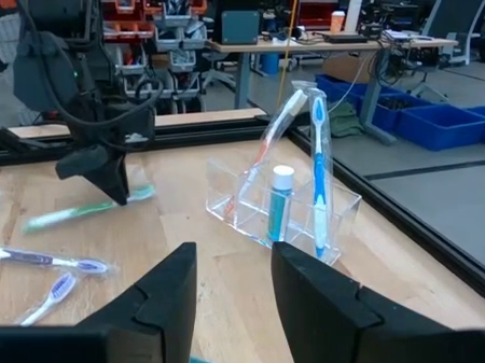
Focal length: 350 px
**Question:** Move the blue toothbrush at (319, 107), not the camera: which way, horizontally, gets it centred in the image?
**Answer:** Left

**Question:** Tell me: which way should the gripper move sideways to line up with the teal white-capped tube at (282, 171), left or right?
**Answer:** Right

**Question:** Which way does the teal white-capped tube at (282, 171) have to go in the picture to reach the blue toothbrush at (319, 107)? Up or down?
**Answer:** Up

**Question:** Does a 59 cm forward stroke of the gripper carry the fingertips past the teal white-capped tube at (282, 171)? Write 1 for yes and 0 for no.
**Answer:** 1

